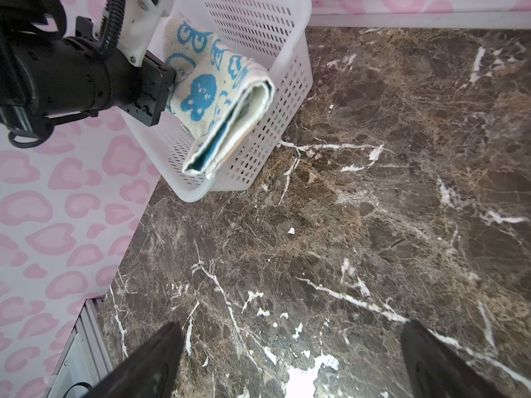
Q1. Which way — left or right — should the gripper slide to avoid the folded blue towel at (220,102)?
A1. right

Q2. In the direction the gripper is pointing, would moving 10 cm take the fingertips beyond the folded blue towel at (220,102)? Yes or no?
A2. no

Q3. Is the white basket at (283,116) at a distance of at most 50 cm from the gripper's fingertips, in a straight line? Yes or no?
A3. yes

